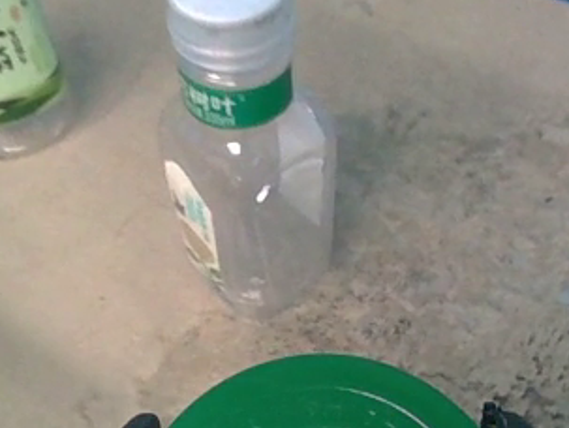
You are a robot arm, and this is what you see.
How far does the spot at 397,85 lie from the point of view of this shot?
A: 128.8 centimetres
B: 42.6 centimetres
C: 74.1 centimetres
B
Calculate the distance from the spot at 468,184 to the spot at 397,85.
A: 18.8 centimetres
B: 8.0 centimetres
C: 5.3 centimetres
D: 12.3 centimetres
B
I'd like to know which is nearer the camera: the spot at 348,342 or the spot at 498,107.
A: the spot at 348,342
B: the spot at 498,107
A
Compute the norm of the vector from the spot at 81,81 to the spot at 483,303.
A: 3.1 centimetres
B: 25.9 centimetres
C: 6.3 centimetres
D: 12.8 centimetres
B
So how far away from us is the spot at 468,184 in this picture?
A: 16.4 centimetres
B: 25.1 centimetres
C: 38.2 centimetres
C
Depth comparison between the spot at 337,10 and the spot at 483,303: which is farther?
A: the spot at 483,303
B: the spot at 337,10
B
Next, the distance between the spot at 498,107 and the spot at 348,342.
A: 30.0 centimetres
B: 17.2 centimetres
B
